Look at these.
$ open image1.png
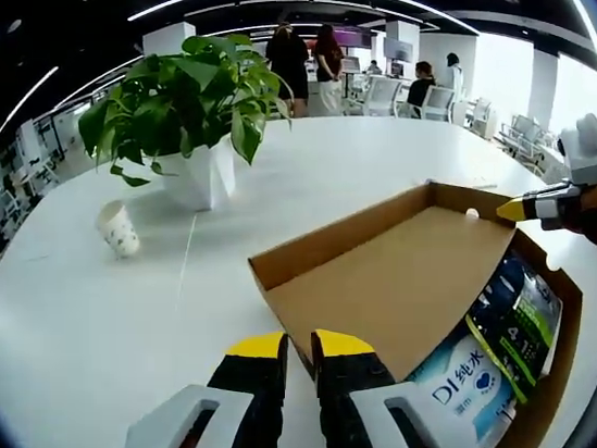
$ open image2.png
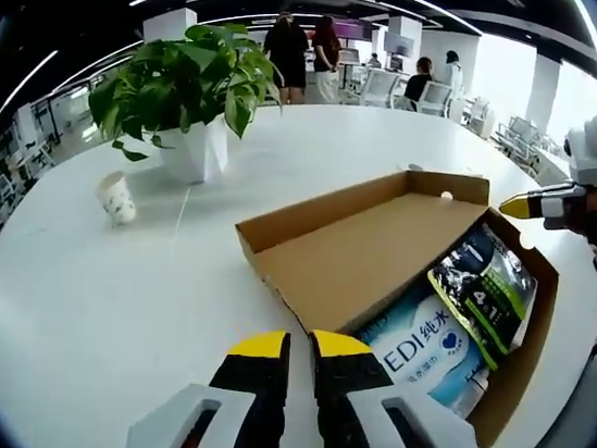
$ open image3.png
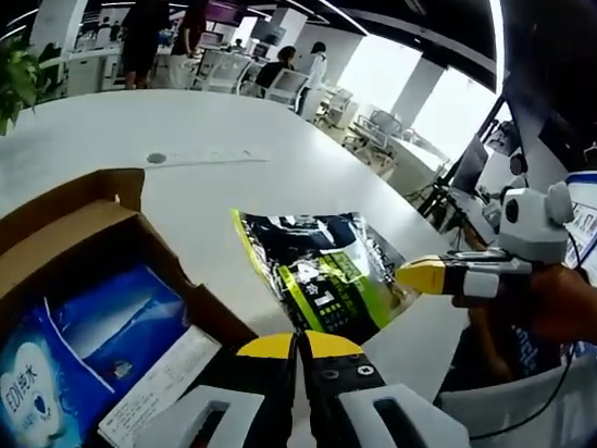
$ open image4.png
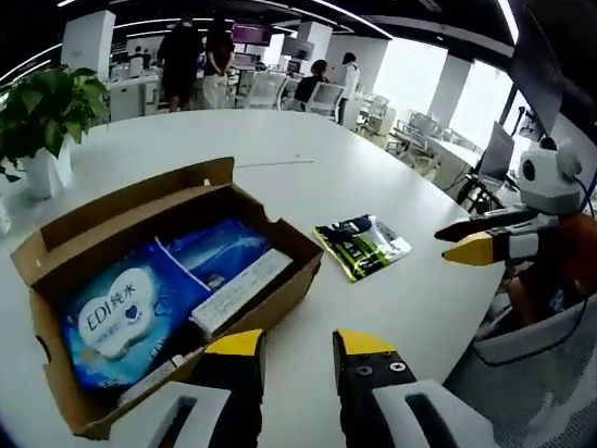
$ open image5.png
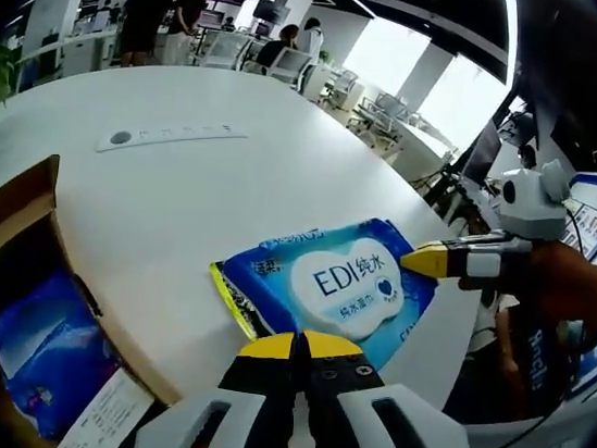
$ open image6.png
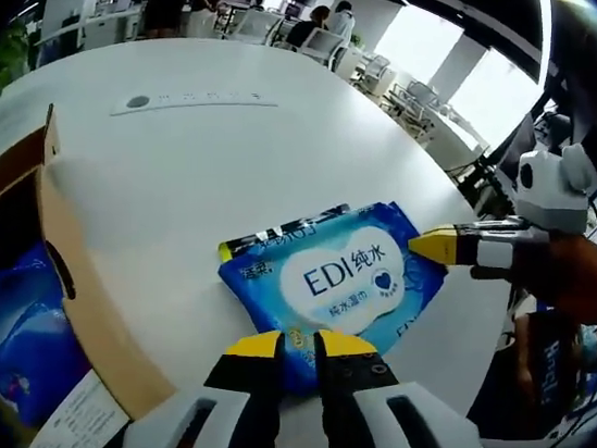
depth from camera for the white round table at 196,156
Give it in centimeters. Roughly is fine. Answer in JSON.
{"answer_cm": 23}
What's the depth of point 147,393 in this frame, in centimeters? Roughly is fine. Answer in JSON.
{"answer_cm": 9}
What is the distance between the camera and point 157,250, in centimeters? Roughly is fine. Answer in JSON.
{"answer_cm": 16}
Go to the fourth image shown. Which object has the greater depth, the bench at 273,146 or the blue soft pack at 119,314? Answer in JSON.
{"answer": "bench"}
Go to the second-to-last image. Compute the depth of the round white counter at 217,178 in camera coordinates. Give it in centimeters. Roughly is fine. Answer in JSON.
{"answer_cm": 31}
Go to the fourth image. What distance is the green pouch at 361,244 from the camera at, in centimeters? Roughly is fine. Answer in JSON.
{"answer_cm": 39}
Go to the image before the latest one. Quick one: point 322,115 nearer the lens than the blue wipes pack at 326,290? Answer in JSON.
{"answer": false}
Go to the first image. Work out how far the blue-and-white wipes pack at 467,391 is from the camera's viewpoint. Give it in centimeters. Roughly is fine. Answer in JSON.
{"answer_cm": 11}
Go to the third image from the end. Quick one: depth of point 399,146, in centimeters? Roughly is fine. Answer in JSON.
{"answer_cm": 396}
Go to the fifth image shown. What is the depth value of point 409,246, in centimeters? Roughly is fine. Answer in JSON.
{"answer_cm": 21}
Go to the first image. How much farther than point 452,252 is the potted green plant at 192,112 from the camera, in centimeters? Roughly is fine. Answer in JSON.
{"answer_cm": 6}
